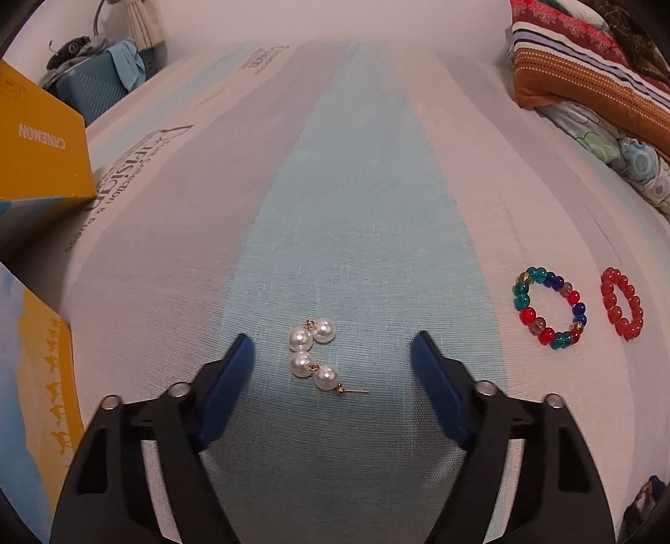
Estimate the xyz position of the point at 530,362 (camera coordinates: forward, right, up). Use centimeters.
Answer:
(11.0, 10.9, -5.0)

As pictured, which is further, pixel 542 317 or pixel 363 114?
pixel 363 114

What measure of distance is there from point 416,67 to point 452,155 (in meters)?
0.486

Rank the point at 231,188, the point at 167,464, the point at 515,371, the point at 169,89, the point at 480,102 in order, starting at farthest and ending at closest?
the point at 169,89 > the point at 480,102 > the point at 231,188 > the point at 515,371 > the point at 167,464

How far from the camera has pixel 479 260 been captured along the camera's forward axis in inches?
6.01

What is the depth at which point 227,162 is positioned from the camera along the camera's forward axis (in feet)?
0.726

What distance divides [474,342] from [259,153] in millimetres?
239

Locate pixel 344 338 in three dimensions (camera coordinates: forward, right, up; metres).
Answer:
(0.122, 0.004, -0.031)

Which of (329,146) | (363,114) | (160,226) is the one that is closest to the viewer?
(160,226)

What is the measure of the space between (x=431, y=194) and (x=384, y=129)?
0.430 feet

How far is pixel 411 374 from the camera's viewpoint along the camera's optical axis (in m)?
0.111

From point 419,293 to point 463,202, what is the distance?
0.336 ft

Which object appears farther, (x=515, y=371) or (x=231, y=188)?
(x=231, y=188)

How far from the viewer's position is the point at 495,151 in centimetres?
26.1

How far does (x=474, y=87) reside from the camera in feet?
1.520

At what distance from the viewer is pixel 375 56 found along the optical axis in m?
0.545

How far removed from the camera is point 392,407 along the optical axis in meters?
0.102

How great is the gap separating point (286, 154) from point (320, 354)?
0.189 metres

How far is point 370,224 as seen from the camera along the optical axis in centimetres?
16.9

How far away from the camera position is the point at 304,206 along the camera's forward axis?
17.9 cm

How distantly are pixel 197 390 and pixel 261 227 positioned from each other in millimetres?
118

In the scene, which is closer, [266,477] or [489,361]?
[266,477]

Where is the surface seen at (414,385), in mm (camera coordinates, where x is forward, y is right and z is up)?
(108, 36, -51)
